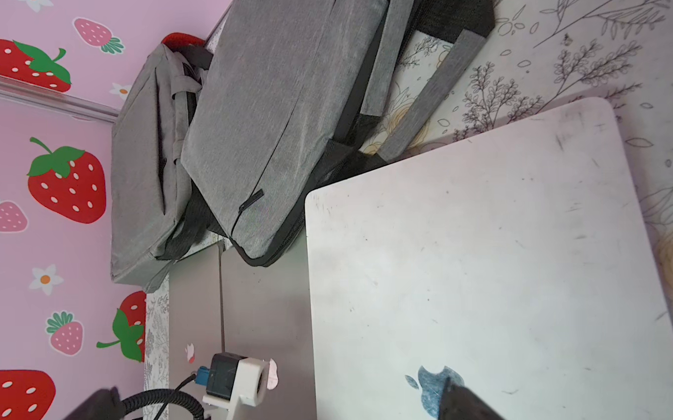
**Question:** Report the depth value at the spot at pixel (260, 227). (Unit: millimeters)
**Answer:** 345mm

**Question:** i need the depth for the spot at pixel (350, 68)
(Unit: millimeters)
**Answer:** 294mm

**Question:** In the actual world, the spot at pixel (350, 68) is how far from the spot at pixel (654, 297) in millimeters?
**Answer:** 233mm

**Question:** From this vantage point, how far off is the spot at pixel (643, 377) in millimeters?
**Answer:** 186mm

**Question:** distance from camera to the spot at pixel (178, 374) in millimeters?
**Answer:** 533mm

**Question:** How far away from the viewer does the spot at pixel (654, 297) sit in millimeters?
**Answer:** 187mm

